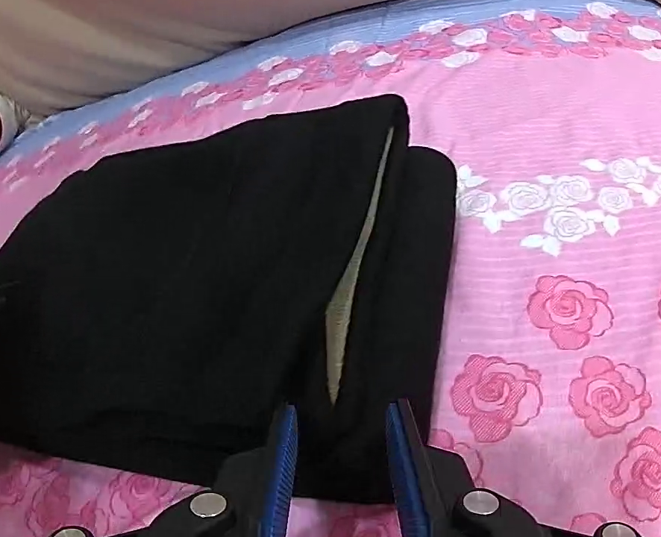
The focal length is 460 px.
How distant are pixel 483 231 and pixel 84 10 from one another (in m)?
0.629

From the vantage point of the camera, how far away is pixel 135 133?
0.490 meters

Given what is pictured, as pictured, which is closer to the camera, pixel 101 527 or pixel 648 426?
pixel 648 426

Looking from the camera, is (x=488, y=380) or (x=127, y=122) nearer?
(x=488, y=380)

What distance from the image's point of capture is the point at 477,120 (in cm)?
30.5

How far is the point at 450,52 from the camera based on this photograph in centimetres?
40.4

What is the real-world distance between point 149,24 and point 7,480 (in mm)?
587

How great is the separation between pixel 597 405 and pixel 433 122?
230mm

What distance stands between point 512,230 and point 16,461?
0.961ft

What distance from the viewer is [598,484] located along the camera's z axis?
12.6cm

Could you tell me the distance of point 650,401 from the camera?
0.139m

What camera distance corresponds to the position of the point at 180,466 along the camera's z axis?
6.40 inches

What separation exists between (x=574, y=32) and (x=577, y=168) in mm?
257

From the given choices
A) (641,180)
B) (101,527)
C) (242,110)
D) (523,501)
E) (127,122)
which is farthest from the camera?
(127,122)

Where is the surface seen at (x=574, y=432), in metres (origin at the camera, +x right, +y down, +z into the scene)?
(0.088, 0.058, 0.142)

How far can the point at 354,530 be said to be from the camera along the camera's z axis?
0.141 m

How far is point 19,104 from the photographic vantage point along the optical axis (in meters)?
0.703

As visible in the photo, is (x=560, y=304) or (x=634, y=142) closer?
(x=560, y=304)

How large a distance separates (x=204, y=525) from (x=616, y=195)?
0.249 m

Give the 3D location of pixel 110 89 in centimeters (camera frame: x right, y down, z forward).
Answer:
(-36.3, -30.1, 66.7)

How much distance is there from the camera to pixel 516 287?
197mm

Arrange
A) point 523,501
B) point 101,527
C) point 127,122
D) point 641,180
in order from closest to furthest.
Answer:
point 523,501 → point 101,527 → point 641,180 → point 127,122

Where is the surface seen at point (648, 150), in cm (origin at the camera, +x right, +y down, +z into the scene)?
(20.2, -8.0, 23.8)
